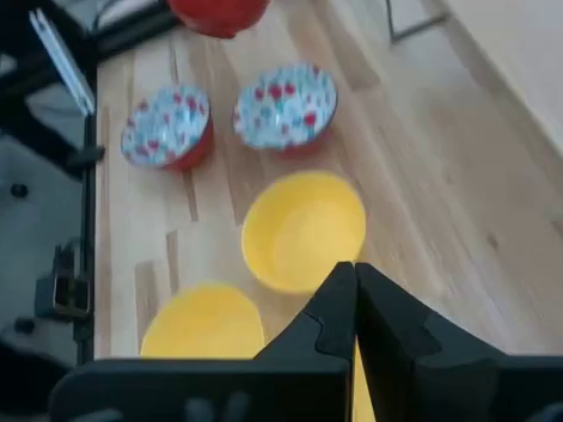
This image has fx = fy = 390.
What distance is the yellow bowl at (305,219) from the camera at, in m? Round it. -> Approximately 0.41 m.
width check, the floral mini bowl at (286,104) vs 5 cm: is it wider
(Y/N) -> Y
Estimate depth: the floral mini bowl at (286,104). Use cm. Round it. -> About 47 cm.
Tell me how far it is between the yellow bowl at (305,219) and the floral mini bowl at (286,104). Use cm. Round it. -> I'd say 15 cm.
